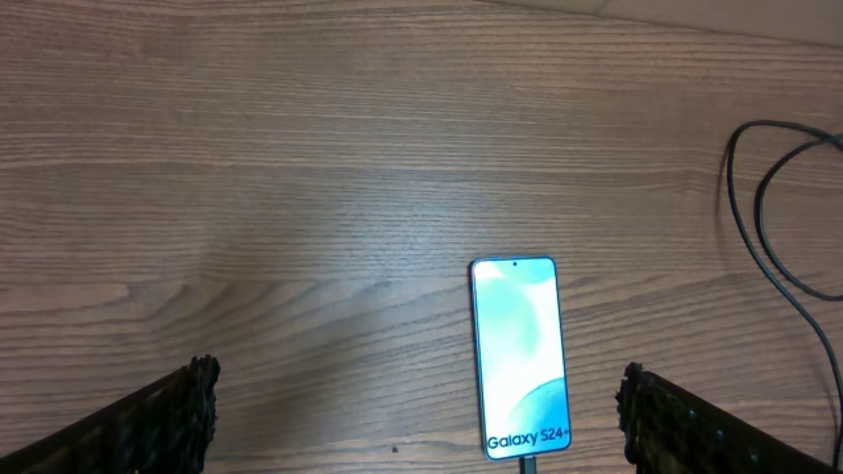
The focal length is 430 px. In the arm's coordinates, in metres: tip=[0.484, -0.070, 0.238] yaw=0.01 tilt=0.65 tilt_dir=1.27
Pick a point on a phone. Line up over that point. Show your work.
Phone: pixel (524, 414)
Spot straight below the gripper: (348, 330)
Gap right in the picture: about 0.140 m
Gap up in the picture: about -0.066 m
Picture right, in the arm's axes = (cos(yaw), sin(yaw)) = (cos(0.01), sin(0.01)) = (1.000, 0.010)
Picture up, in the arm's axes = (-sin(yaw), cos(yaw)) = (-0.010, 1.000)
Move = gap right * picture right + gap up * picture up = 0.140 * (1.000, 0.010) + (-0.066) * (-0.010, 1.000) = (0.141, -0.065) m
Goal = tip + move = (0.484, -0.070) + (0.141, -0.065) = (0.625, -0.135) m
Length of the move = sqrt(0.141^2 + (-0.065)^2) = 0.155 m
Already lined up (within 0.02 m)? 0.155 >= 0.02, so no
